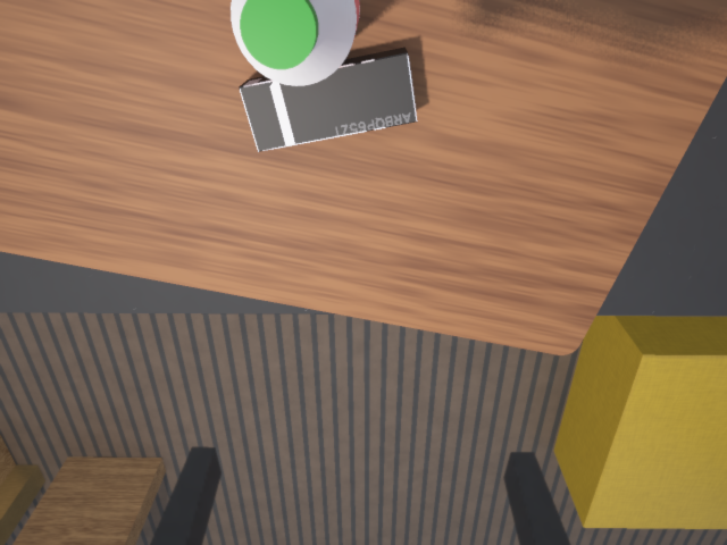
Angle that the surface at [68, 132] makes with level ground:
0 degrees
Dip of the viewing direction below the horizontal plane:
60 degrees
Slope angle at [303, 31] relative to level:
0 degrees
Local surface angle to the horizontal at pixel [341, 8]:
62 degrees
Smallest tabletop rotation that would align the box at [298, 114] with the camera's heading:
78 degrees
